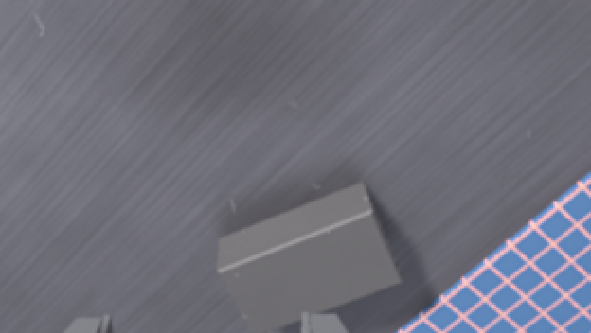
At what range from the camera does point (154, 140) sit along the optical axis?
220mm

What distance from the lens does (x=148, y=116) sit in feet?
0.710

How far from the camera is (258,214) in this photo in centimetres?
23.3

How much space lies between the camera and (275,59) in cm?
21.2

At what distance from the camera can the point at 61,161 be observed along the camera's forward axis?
0.221 metres

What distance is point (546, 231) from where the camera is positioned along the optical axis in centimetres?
23.8

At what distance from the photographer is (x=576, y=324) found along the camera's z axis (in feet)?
0.835

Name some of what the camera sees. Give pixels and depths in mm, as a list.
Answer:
- block [307, 260]: 217 mm
